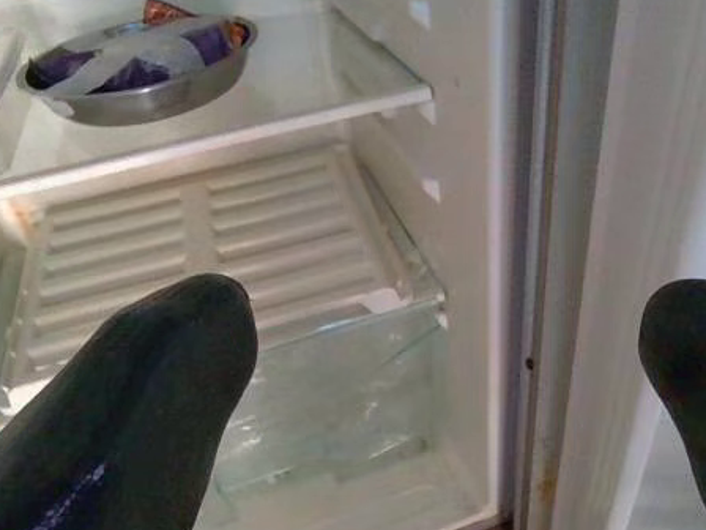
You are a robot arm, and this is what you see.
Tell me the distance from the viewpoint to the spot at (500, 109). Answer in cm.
34.2 centimetres

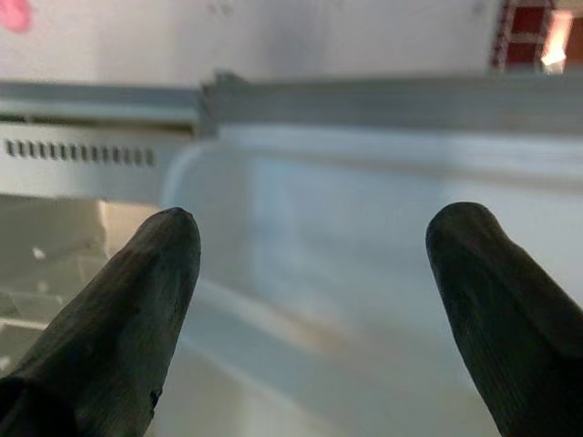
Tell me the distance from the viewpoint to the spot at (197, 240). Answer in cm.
9.6 centimetres

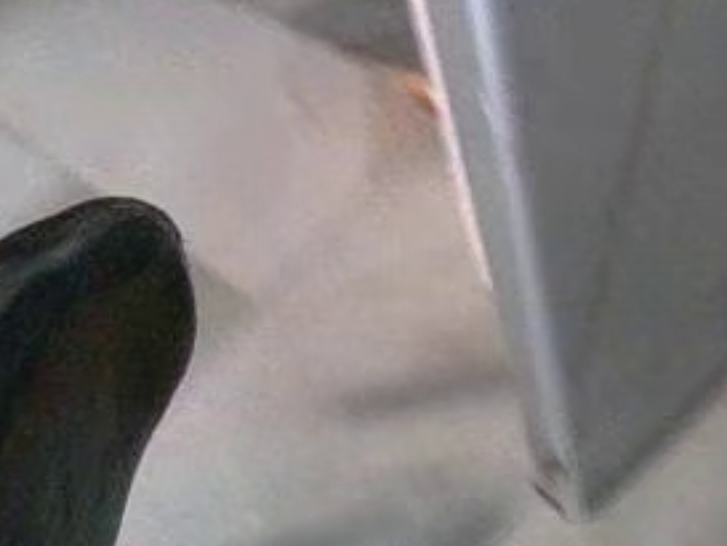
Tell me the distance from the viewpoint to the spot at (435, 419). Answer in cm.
88.5 centimetres

